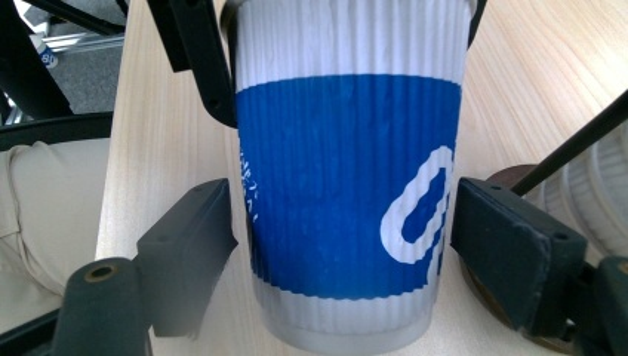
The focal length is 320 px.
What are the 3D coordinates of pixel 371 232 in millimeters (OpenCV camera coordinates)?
(13, 13, 75)

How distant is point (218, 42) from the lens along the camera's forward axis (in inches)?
3.12

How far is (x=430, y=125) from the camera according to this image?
0.07 meters

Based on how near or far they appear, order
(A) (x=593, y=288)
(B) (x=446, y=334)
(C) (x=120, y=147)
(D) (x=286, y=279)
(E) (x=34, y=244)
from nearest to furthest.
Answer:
(A) (x=593, y=288) < (D) (x=286, y=279) < (B) (x=446, y=334) < (C) (x=120, y=147) < (E) (x=34, y=244)

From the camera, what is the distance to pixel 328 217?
7.4 centimetres

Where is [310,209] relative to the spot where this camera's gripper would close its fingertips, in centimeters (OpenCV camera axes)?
(-1.0, 0.1, -3.7)

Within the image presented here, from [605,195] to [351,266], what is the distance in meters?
0.10

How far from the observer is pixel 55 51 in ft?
3.76

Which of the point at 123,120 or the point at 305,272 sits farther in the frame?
the point at 123,120

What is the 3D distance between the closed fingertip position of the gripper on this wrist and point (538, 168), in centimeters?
8.8

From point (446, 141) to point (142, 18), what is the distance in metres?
0.31

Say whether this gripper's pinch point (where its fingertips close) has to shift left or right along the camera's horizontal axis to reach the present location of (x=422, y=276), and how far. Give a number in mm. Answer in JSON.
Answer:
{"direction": "right", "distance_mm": 20}

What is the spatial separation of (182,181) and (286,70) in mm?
164

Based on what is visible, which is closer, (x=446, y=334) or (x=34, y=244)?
(x=446, y=334)

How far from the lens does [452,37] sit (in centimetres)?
7.5

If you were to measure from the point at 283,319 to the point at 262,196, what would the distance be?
33 millimetres

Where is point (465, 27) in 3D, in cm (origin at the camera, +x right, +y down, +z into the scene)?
(3.8, -3.8, 8.1)

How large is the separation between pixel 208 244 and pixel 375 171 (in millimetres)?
42

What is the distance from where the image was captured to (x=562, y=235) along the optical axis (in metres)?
0.07

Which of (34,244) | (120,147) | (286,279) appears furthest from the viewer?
(34,244)

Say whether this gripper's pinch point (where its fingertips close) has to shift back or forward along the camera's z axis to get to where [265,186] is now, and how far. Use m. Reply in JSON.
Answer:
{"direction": "back", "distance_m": 0.032}

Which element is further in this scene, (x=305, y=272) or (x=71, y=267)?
(x=71, y=267)

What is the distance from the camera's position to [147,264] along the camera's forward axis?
6.1cm

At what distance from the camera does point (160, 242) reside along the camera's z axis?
63 mm

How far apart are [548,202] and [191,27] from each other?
148mm

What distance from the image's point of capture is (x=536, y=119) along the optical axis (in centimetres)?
23.2

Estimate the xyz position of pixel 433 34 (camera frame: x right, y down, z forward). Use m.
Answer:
(0.026, -0.031, 0.070)
